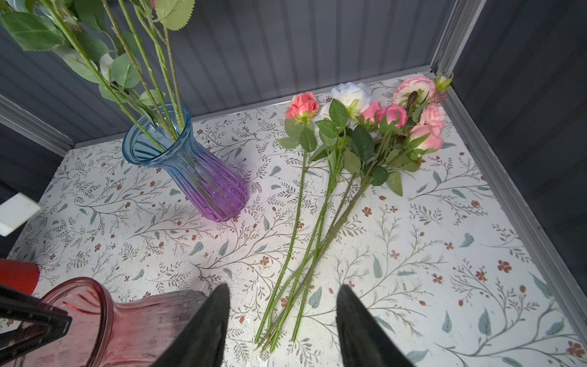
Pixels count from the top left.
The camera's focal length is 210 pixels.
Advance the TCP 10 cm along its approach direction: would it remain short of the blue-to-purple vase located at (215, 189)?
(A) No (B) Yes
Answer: B
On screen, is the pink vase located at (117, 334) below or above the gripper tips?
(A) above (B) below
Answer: B
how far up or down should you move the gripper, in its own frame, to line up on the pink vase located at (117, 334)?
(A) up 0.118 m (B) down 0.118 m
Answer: B
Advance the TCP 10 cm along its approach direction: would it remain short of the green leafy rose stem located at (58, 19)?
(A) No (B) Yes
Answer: B
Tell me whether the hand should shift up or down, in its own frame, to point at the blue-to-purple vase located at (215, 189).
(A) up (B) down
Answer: B
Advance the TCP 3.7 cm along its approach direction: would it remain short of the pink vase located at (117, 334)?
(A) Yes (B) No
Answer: A
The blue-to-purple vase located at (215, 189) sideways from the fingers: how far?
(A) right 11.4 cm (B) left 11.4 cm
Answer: B
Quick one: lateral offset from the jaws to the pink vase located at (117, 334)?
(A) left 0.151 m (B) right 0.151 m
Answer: A
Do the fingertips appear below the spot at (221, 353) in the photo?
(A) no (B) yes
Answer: A
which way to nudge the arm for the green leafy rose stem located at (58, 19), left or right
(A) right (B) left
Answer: B
